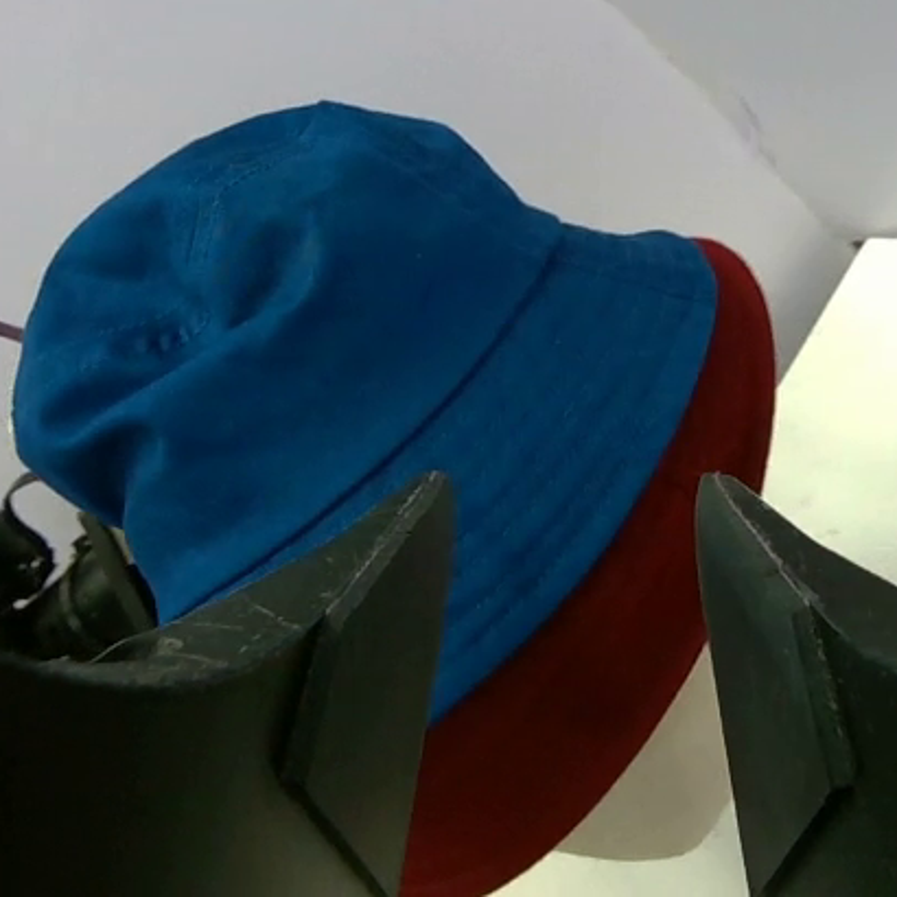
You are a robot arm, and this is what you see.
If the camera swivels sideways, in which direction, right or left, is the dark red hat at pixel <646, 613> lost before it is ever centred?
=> left
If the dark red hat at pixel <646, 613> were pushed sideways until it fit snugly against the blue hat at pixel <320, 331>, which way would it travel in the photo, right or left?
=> left
